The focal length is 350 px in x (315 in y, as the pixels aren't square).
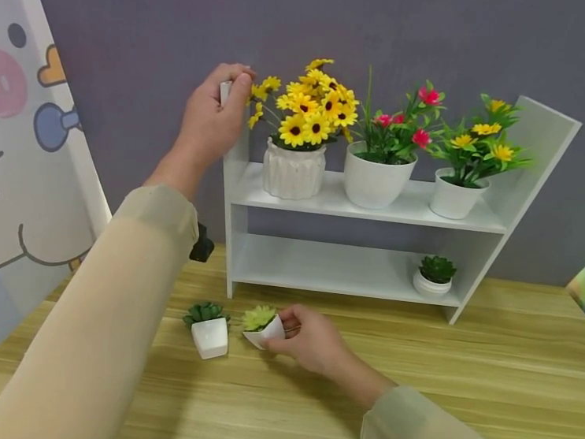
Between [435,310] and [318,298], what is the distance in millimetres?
220

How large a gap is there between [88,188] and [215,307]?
36.1cm

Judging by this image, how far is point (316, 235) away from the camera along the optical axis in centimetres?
71.7

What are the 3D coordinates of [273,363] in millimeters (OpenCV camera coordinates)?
(-28, 245, 526)

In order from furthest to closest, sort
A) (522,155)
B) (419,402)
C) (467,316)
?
(467,316)
(522,155)
(419,402)

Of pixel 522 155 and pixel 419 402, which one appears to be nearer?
pixel 419 402

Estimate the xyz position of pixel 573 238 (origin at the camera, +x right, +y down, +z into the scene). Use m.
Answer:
(1.244, 0.095, 1.576)

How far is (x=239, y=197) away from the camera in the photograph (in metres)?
0.520

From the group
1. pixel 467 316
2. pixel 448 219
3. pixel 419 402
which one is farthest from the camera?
pixel 467 316

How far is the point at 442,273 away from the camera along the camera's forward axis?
1.948ft

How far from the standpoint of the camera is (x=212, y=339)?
1.672 ft

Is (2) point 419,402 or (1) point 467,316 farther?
(1) point 467,316

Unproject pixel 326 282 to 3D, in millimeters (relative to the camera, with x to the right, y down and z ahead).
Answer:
(61, 125, 624)

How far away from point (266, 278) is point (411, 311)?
0.908ft

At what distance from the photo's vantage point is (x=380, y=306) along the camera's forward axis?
65.5 cm

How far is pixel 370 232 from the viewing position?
0.706m

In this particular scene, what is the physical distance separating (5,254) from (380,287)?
584mm

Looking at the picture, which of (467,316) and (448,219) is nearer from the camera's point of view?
(448,219)

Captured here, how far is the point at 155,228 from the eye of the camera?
329 millimetres

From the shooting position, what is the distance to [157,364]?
502 millimetres

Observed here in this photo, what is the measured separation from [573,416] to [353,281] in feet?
1.230

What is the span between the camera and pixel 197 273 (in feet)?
2.317

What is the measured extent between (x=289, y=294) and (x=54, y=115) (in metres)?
0.500
